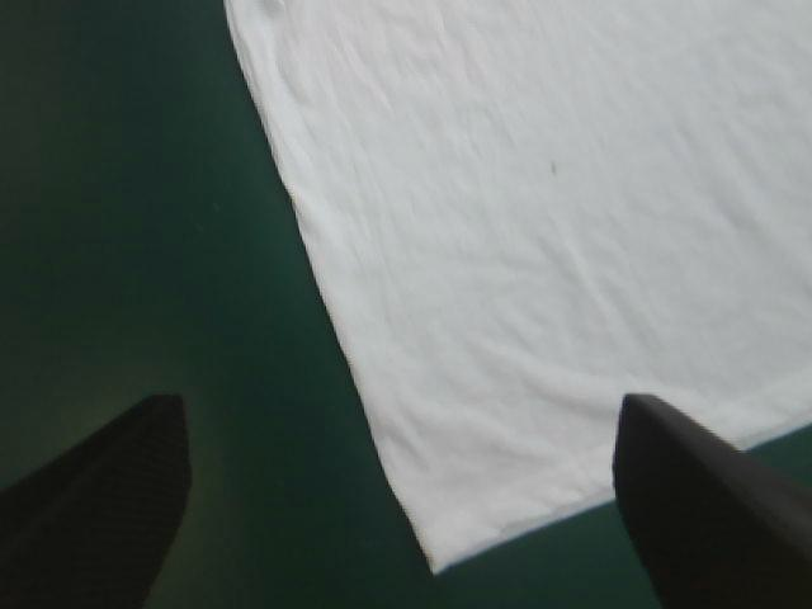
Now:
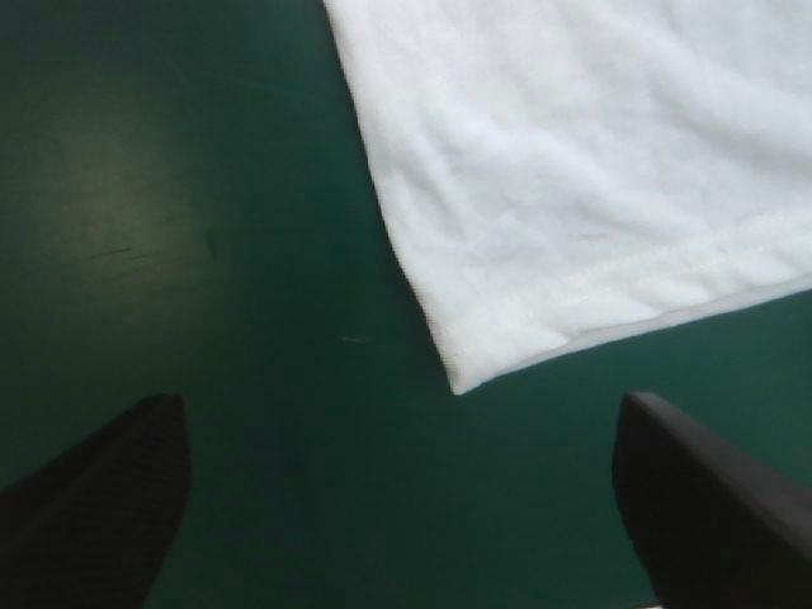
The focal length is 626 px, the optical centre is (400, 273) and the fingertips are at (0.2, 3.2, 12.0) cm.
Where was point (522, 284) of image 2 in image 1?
[468, 497]
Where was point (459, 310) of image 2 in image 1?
[431, 516]
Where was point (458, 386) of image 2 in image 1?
[434, 568]
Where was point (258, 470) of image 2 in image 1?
out of view
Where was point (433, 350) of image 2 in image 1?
[416, 545]
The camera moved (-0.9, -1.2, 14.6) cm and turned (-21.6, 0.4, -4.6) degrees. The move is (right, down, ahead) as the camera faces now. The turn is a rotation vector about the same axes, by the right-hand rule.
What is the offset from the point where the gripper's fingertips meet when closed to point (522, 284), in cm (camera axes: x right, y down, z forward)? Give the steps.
In image 1: (468, 497)
Lens distortion: small
Corrected for the turn = (468, 497) rotated by (21.6, -0.4, 4.6) degrees = (452, 256)
Disparity in x = 452 - 522 = -70 px
Pixels from centre = 452 - 400 = 52 px
Depth = (focal length * move right - pixels from centre * move ahead) / disparity = (626 * (-0.9) - 52 * 14.6) / (-70) = (-563.4 - 759.2) / (-70) = -1322.6 / (-70) = 18.9 cm
Right of the camera = (x - centre x) * depth / focal length = (522 - 400) * 18.9 / 626 = 3.7 cm
Down from the camera = (y - centre y) * depth / focal length = (284 - 273) * 18.9 / 626 = 0.3 cm
From the fingertips = (right, down, depth) - fingertips = (3.7, 0.3, 18.9) - (0.2, 3.2, 12.0) = (3.5, -2.9, 6.9) cm
Between the fingers? no
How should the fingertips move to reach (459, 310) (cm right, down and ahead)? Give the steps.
In image 1: (431, 516)
Lens distortion: small
Corrected for the turn = (431, 516) rotated by (21.6, -0.4, 4.6) degrees = (416, 270)
Disparity in x = 416 - 459 = -43 px
Pixels from centre = 416 - 400 = 16 px
Depth = (focal length * move right - pixels from centre * move ahead) / disparity = (626 * (-0.9) - 16 * 14.6) / (-43) = (-563.4 - 233.6) / (-43) = -797 / (-43) = 18.5 cm
Right of the camera = (x - centre x) * depth / focal length = (459 - 400) * 18.5 / 626 = 1.7 cm
Down from the camera = (y - centre y) * depth / focal length = (310 - 273) * 18.5 / 626 = 1.1 cm
From the fingertips = (right, down, depth) - fingertips = (1.7, 1.1, 18.5) - (0.2, 3.2, 12.0) = (1.5, -2.1, 6.5) cm
Between the fingers? no
